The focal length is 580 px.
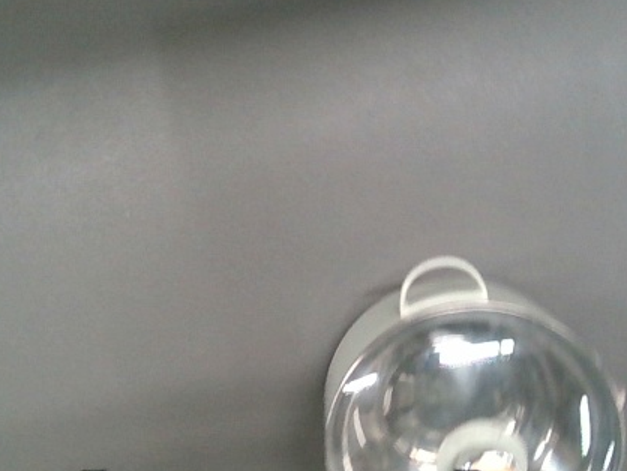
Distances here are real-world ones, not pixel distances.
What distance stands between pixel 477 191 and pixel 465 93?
3.68 inches

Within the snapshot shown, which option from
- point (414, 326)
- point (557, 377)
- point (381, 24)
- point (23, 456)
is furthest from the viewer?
point (23, 456)

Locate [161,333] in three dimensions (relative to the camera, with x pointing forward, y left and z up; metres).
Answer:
(0.597, 0.159, -0.103)

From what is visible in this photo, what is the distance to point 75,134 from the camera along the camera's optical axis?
58.6 cm

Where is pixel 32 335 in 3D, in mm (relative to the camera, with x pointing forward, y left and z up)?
(603, 298, -106)

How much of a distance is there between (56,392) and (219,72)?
1.232 ft

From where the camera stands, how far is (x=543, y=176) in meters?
0.571

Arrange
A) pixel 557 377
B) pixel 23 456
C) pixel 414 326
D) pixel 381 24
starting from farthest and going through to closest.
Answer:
1. pixel 23 456
2. pixel 381 24
3. pixel 557 377
4. pixel 414 326

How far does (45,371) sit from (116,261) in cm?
14.5

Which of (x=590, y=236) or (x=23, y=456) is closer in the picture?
(x=590, y=236)

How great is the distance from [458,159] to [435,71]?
0.086 m

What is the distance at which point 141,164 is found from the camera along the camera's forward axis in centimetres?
58.6

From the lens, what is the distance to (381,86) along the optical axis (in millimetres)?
572

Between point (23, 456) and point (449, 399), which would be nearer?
point (449, 399)

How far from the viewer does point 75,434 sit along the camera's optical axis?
0.609 m

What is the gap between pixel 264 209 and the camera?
0.584m

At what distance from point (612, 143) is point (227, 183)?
1.232ft

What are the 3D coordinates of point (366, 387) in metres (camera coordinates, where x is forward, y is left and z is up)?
(0.547, -0.051, -0.146)

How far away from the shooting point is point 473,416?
576 mm

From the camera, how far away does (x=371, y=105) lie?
1.881ft

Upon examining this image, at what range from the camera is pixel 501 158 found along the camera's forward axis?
0.571m

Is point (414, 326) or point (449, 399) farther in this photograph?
point (449, 399)

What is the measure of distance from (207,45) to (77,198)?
0.201 meters
